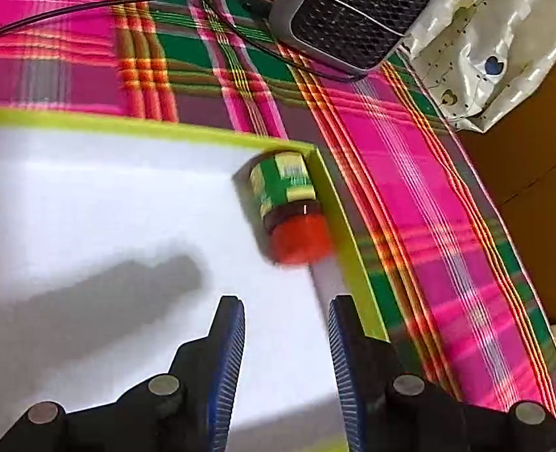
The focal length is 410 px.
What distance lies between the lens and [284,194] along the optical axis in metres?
0.197

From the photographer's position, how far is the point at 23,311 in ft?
0.439

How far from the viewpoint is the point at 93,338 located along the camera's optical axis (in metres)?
0.145

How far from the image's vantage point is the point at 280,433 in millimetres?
166

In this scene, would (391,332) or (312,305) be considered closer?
(312,305)

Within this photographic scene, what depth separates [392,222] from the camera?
28.2 centimetres

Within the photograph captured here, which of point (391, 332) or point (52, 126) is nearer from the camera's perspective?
point (52, 126)

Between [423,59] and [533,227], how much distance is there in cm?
55.9

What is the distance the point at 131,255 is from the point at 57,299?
3.9 centimetres

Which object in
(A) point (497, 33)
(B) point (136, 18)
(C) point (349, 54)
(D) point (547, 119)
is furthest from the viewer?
(D) point (547, 119)

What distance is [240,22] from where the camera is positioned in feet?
1.031

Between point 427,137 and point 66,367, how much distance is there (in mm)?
371

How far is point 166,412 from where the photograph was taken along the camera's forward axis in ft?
0.243

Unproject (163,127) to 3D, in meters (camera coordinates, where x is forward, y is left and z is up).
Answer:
(0.174, 0.052, 0.044)

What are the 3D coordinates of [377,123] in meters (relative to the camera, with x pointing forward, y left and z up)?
(0.342, -0.088, 0.090)

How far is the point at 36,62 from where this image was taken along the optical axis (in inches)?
7.45

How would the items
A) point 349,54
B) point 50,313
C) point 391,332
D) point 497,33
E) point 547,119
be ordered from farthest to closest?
point 547,119 → point 497,33 → point 349,54 → point 391,332 → point 50,313

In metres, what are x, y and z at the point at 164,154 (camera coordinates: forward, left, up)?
(0.189, 0.055, 0.034)

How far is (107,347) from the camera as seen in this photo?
146 millimetres

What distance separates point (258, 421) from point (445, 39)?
811mm

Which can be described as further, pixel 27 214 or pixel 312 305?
pixel 312 305

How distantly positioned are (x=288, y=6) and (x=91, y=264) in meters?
0.250

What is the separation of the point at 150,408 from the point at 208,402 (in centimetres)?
1.2
